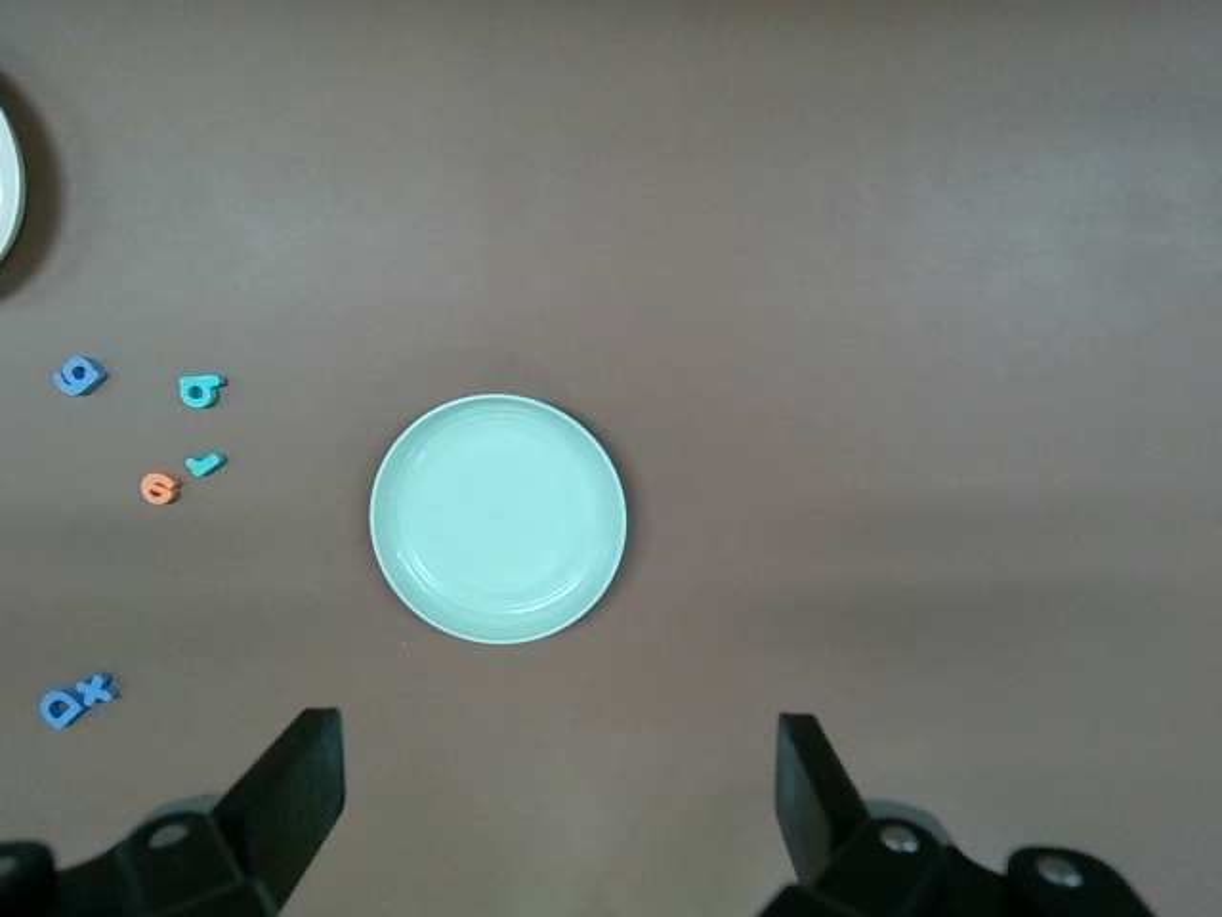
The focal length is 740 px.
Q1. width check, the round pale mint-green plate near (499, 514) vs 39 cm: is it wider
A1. No

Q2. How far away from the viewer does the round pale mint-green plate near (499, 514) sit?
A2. 59.3 cm

